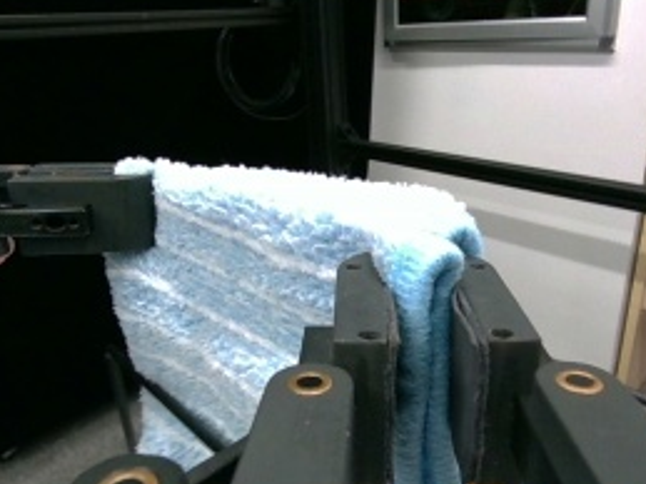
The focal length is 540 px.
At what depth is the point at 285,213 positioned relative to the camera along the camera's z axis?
126mm

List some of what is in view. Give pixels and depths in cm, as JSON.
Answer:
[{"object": "towel", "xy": [273, 273], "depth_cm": 14.0}]

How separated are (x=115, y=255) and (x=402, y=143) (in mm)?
1477

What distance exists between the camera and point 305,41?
1339mm

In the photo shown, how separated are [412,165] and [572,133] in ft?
1.233

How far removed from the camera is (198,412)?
179 mm

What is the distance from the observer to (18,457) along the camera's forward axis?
4.710 feet

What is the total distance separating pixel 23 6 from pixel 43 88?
154 millimetres

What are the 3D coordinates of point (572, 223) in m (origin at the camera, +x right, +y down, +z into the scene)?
(0.613, -0.046, 1.289)

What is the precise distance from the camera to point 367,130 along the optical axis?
1433mm

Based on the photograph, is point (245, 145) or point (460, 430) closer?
point (460, 430)

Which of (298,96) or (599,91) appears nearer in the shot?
(599,91)

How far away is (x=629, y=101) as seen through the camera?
110.6 centimetres

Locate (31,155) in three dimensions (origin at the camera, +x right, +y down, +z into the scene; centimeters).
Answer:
(-58.7, -17.3, 114.5)

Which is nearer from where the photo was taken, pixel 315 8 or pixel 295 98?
pixel 315 8

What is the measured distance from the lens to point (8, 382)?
1331 mm

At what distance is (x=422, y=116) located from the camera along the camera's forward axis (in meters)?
1.518

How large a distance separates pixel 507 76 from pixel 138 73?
33.73 inches
